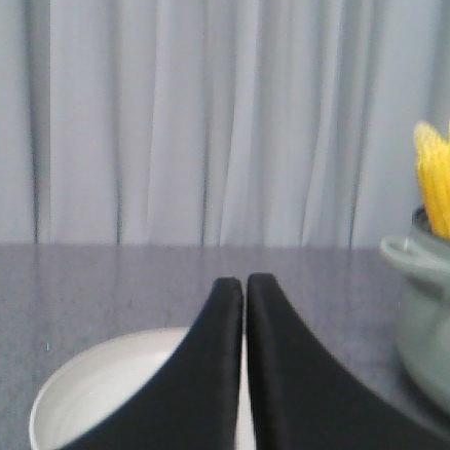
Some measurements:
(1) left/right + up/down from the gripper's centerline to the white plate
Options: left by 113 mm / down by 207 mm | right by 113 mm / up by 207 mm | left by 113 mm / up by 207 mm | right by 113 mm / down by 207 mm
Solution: left by 113 mm / down by 207 mm
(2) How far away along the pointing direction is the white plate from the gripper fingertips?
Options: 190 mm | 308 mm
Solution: 190 mm
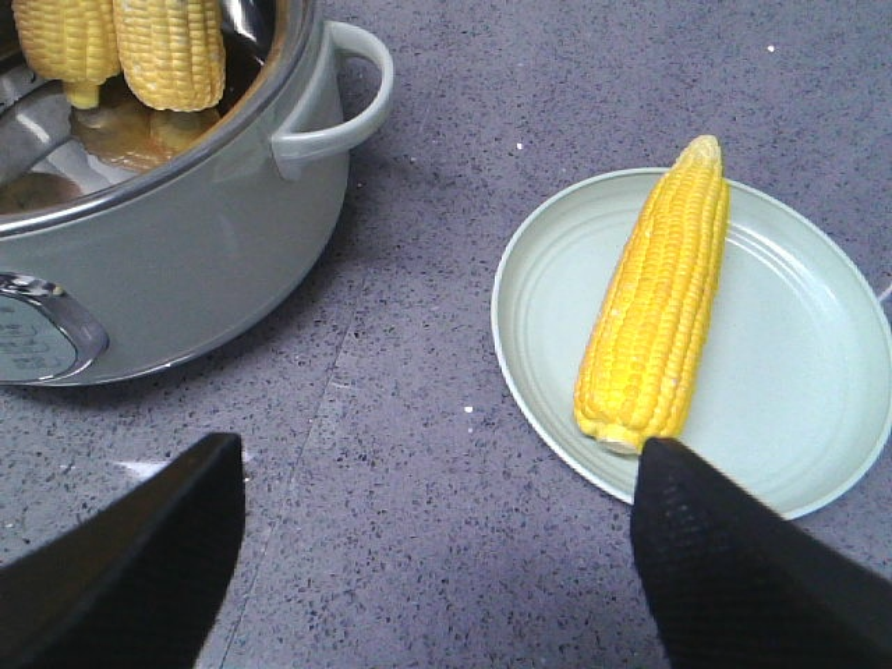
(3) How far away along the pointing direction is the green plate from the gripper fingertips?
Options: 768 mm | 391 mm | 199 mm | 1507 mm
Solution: 199 mm
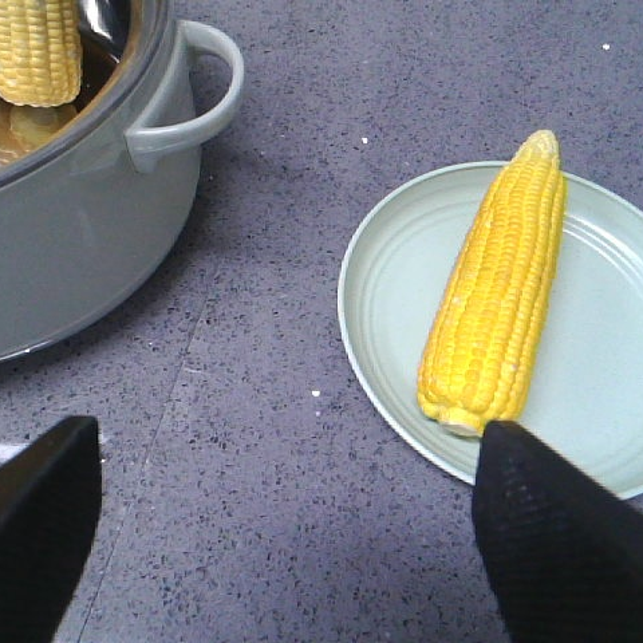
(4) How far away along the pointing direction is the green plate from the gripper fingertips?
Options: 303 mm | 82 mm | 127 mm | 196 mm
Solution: 196 mm
